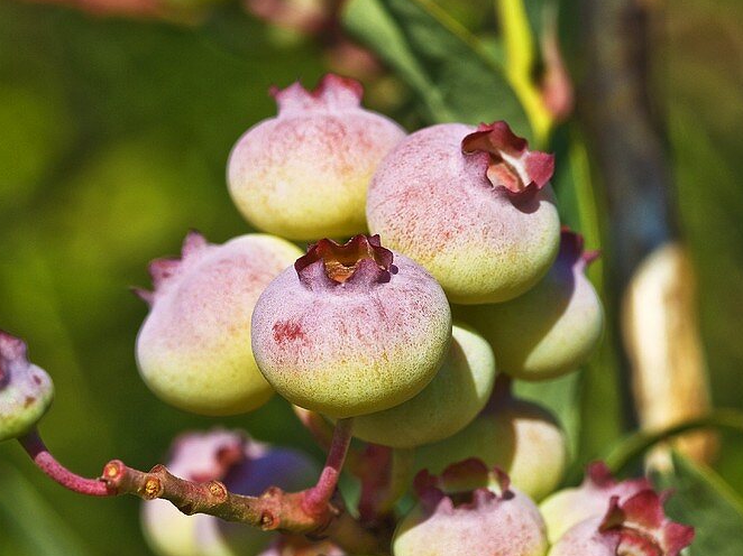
- est. distance the berry stem at <61, 470> to the narrow green leaf at <424, 43>: 0.052 meters
- the branch at <232, 504>–the blueberry cluster at <404, 438> distance: 0.013 meters
- the branch at <232, 504> real width: 0.002 meters
- length of the pale green berry at <209, 324>: 0.012 meters
- the unripe blueberry at <350, 330> real width: 0.012 meters
